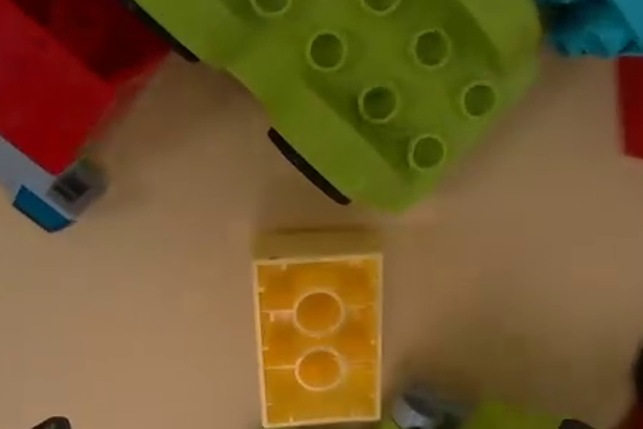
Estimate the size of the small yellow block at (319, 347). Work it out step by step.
Physical size ≈ 5.2 cm
Endpoints: (317, 232), (321, 423)
Apparent size = √((321 − 317)² + (423 − 232)²) = 191 px
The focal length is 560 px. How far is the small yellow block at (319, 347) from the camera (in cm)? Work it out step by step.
Depth = focal length × physical size / apparent size = 560 × 5.2 / 191 = 15.2 cm
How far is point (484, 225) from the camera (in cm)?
16.2
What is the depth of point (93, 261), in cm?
15.8
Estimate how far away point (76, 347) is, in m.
0.17
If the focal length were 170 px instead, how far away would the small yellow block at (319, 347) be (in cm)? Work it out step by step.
Depth = focal length × physical size / apparent size = 170 × 5.2 / 191 = 4.6 cm
